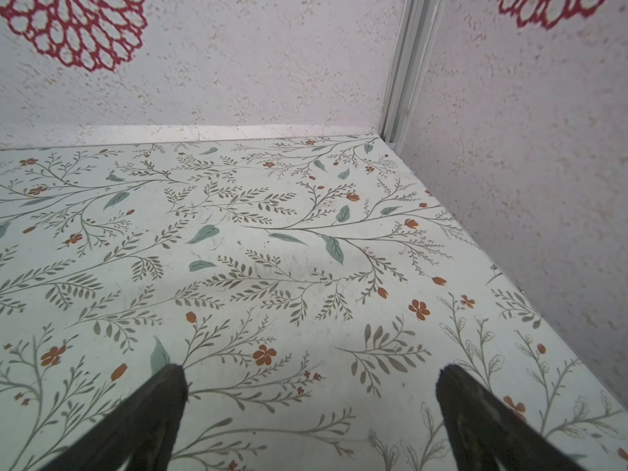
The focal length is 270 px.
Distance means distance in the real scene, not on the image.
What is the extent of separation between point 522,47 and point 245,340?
0.376 meters

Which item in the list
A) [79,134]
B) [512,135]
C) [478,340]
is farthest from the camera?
[79,134]

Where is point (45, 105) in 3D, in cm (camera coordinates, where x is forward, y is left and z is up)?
(37.3, 38.4, 17.4)

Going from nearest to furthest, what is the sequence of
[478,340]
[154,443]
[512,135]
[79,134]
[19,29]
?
[154,443] < [478,340] < [512,135] < [19,29] < [79,134]

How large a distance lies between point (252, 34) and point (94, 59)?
21.7cm

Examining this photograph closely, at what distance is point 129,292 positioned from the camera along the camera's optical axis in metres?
0.214

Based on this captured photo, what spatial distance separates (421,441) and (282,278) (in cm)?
14.2

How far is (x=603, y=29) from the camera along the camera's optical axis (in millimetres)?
210

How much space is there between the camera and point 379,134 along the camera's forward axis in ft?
1.652

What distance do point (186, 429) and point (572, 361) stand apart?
0.883 feet

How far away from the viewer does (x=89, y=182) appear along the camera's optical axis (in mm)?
312

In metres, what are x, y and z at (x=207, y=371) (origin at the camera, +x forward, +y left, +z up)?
(0.178, 0.071, -0.084)

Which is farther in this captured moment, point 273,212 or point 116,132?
point 116,132

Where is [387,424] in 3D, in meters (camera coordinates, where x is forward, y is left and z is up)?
(0.164, -0.045, -0.107)

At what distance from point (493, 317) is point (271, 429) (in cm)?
18.8

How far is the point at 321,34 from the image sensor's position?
1.296ft

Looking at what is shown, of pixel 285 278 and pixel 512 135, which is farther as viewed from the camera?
pixel 512 135

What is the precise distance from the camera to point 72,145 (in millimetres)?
396

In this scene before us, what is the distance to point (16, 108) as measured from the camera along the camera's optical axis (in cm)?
36.7

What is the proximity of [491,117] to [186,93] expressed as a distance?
1.401 ft

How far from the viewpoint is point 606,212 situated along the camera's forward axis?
0.224 metres

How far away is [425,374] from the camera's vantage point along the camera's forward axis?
18.6 centimetres

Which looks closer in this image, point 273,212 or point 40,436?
point 40,436
